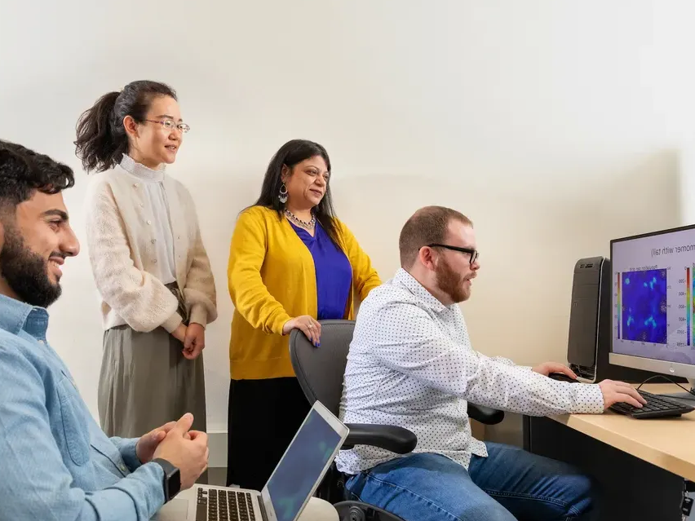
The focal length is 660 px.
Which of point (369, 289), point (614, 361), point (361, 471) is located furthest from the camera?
point (369, 289)

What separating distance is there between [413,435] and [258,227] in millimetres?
1076

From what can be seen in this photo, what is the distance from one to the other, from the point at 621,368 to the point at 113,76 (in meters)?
2.19

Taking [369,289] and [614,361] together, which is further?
[369,289]

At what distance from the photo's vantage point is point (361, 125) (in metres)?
2.75

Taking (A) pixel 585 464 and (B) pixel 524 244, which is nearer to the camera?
(A) pixel 585 464

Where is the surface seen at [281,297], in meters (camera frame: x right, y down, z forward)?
(-0.24, 0.13, 2.38)

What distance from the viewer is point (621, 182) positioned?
2915mm

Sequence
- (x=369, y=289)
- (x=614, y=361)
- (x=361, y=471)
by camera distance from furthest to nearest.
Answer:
(x=369, y=289) > (x=614, y=361) > (x=361, y=471)

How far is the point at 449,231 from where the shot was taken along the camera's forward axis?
1.88 m

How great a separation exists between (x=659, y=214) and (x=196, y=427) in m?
2.15

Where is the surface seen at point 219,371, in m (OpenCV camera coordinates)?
(-0.50, 0.44, 2.62)

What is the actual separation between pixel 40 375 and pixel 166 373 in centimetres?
122

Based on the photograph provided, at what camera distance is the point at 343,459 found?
5.66 feet

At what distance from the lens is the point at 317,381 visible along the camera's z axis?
6.23 ft

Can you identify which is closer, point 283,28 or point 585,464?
point 585,464

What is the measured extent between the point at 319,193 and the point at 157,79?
0.82m

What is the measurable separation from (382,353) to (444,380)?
0.60ft

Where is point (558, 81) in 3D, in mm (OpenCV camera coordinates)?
(924, -783, 2901)

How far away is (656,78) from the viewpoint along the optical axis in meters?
2.94

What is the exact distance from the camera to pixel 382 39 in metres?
2.77

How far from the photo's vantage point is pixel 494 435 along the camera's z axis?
2731 mm

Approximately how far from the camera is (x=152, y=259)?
222 centimetres
